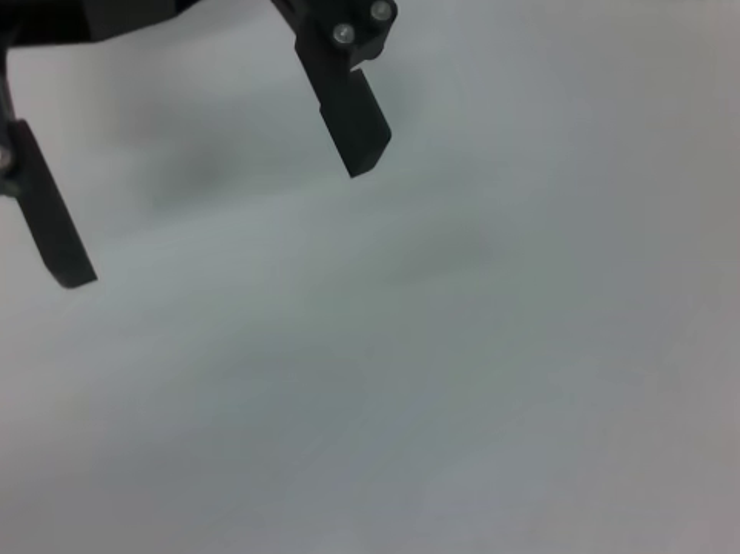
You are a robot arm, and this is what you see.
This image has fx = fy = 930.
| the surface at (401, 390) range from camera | 26.0 centimeters |
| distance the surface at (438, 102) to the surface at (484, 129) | 1.8 centimeters |
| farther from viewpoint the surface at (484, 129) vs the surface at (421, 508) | the surface at (484, 129) |
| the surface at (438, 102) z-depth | 29.4 centimeters |
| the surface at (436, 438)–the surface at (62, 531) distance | 10.6 centimeters |
